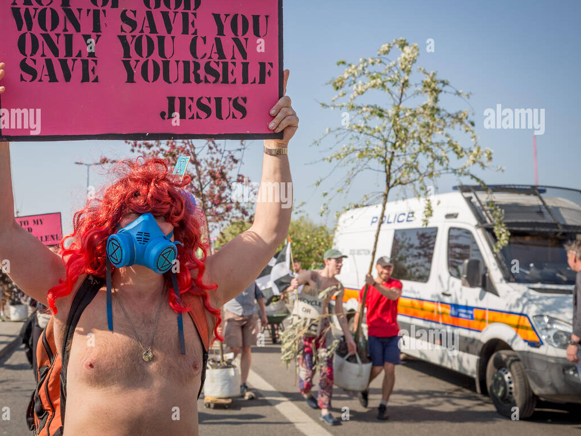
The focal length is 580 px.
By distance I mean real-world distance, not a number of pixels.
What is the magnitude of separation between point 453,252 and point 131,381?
723 cm

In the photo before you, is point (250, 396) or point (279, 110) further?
point (250, 396)

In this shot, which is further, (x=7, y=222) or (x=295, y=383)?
(x=295, y=383)

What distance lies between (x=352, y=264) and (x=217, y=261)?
32.1ft

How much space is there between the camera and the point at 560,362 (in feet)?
21.2

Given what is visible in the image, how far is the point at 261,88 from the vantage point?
2.51m

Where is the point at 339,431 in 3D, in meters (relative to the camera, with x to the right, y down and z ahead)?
(0.54, 2.37, 6.44)

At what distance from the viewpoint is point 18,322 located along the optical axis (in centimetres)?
1621

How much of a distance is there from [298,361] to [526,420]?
9.20 feet

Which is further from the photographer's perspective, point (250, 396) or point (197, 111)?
point (250, 396)

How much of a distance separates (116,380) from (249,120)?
3.89 ft

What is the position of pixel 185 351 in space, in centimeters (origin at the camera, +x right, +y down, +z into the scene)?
(-39, 50, 213)

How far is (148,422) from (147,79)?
4.51 ft

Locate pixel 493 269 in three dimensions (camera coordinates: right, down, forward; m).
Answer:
(2.63, 0.67, 7.66)

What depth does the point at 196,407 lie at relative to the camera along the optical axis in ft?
7.32

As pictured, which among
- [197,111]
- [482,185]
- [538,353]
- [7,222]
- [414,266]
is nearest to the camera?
[7,222]

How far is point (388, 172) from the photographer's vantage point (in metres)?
7.80

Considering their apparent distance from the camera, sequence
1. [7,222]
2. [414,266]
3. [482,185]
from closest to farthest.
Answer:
[7,222] → [482,185] → [414,266]

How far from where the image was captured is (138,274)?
85.4 inches

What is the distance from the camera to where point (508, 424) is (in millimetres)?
6861

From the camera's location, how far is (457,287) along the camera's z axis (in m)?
8.37

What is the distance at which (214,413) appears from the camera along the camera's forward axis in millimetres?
7118

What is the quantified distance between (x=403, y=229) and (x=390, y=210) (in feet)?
2.22
